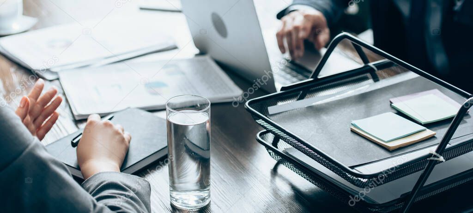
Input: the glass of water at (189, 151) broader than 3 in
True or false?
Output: false
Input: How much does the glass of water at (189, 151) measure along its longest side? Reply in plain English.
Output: About 5.5 in, I think.
